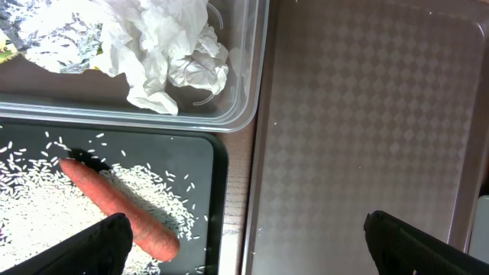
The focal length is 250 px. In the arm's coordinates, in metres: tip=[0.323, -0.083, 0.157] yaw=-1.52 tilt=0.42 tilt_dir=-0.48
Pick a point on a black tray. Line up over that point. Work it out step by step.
Black tray: pixel (186, 153)
Where the gripper would land: (209, 155)
Error right in the picture ~ -0.024 m
Error up in the picture ~ 0.003 m
Picture right, in the arm's axes = (cos(yaw), sin(yaw)) = (cos(-1.52), sin(-1.52)) = (0.051, -0.999)
Picture up, in the arm's axes = (-sin(yaw), cos(yaw)) = (0.999, 0.051)
Move = error right * picture right + error up * picture up = -0.024 * (0.051, -0.999) + 0.003 * (0.999, 0.051) = (0.002, 0.024) m
Target = tip + move = (0.323, -0.083) + (0.002, 0.024) = (0.325, -0.059) m
Distance to move = sqrt(0.002**2 + 0.024**2) = 0.024 m
Lined up to begin with (within 0.02 m)? 0.024 >= 0.02, so no
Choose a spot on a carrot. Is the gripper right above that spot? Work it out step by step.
Carrot: pixel (155, 237)
Where the gripper would land: (209, 155)
Error right in the picture ~ -0.052 m
Error up in the picture ~ -0.070 m
Picture right, in the arm's axes = (cos(yaw), sin(yaw)) = (cos(-1.52), sin(-1.52)) = (0.051, -0.999)
Picture up, in the arm's axes = (-sin(yaw), cos(yaw)) = (0.999, 0.051)
Move = error right * picture right + error up * picture up = -0.052 * (0.051, -0.999) + (-0.070) * (0.999, 0.051) = (-0.073, 0.048) m
Target = tip + move = (0.323, -0.083) + (-0.073, 0.048) = (0.250, -0.035) m
Distance to move = sqrt((-0.073)**2 + 0.048**2) = 0.087 m
Lined up (within 0.02 m)? 0.087 >= 0.02, so no
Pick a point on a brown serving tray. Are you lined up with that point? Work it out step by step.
Brown serving tray: pixel (374, 113)
Where the gripper would land: (209, 155)
Error right in the picture ~ 0.190 m
Error up in the picture ~ 0.046 m
Picture right, in the arm's axes = (cos(yaw), sin(yaw)) = (cos(-1.52), sin(-1.52)) = (0.051, -0.999)
Picture up, in the arm's axes = (-sin(yaw), cos(yaw)) = (0.999, 0.051)
Move = error right * picture right + error up * picture up = 0.190 * (0.051, -0.999) + 0.046 * (0.999, 0.051) = (0.056, -0.187) m
Target = tip + move = (0.323, -0.083) + (0.056, -0.187) = (0.379, -0.270) m
Distance to move = sqrt(0.056**2 + (-0.187)**2) = 0.195 m
Lined up (within 0.02 m)? 0.195 >= 0.02, so no
